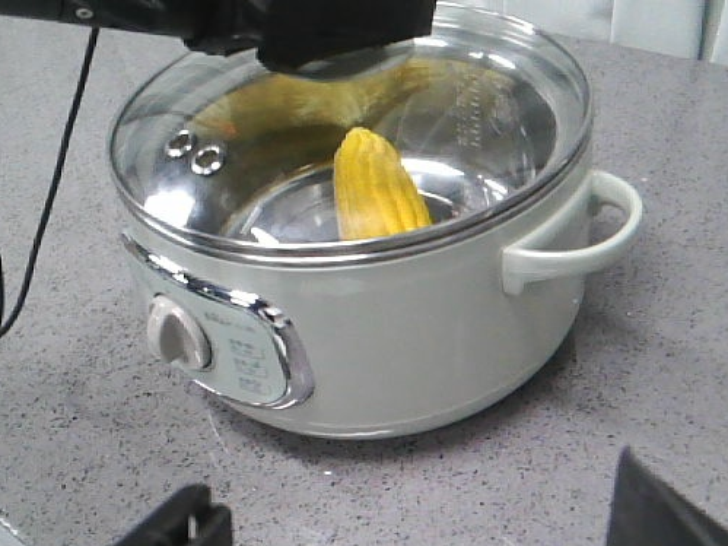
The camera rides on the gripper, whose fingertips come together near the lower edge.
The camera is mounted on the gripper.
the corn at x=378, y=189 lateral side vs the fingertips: left
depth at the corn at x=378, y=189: 384 millimetres
